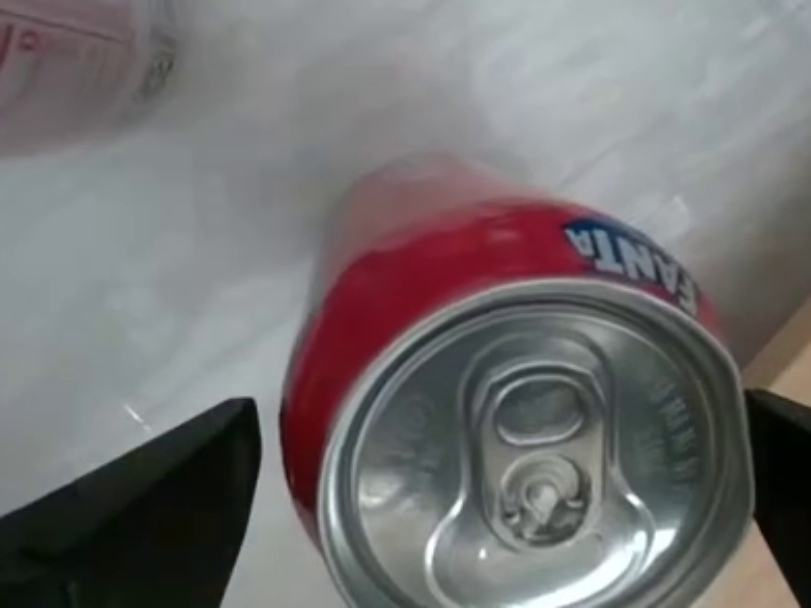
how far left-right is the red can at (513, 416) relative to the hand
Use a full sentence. The left/right gap between the gripper fingers and the red can at (513, 416) measures 0.1 cm to the right.
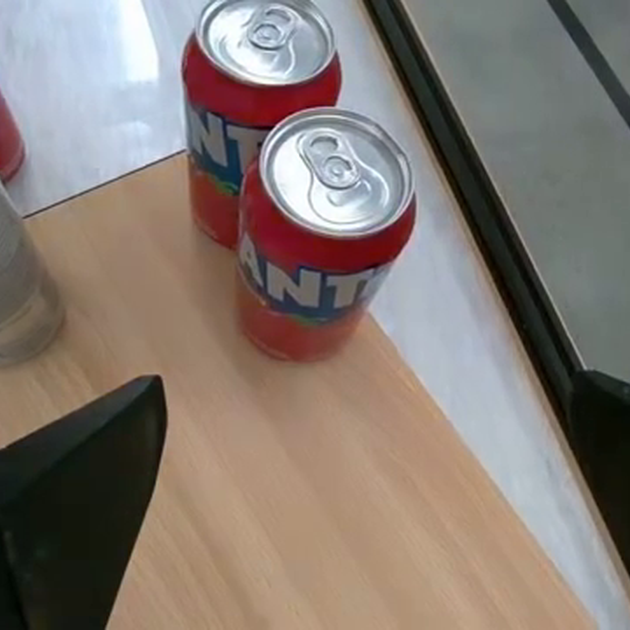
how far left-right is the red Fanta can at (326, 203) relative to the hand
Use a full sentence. The left/right gap between the gripper fingers and the red Fanta can at (326, 203) measures 0.6 cm to the left.
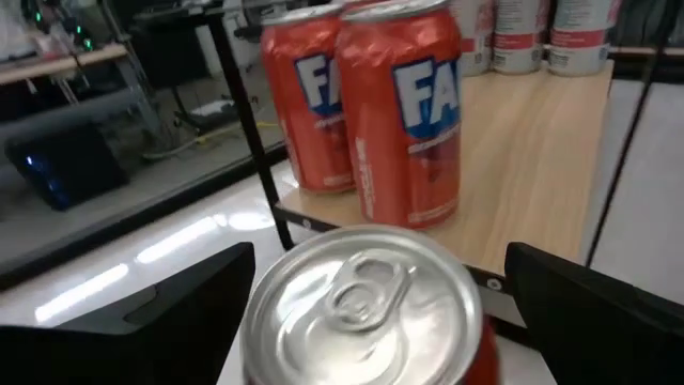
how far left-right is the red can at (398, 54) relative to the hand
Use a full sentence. The left/right gap between the gripper fingers and the red can at (398, 54) measures 1.3 cm to the right.
